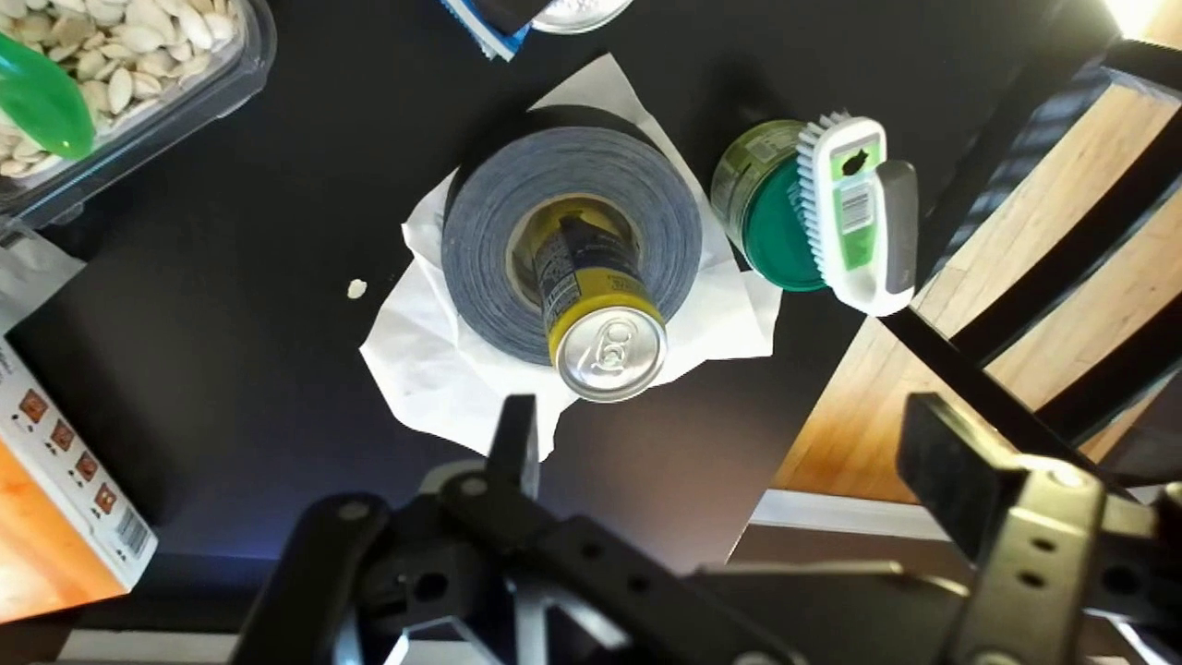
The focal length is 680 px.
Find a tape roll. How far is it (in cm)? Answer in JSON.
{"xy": [572, 153], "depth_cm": 36.0}
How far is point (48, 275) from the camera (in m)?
0.374
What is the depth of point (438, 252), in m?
0.428
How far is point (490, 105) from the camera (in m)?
0.389
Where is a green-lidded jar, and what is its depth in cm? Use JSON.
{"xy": [757, 178], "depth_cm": 37.2}
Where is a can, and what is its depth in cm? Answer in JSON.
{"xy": [601, 317], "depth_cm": 30.7}
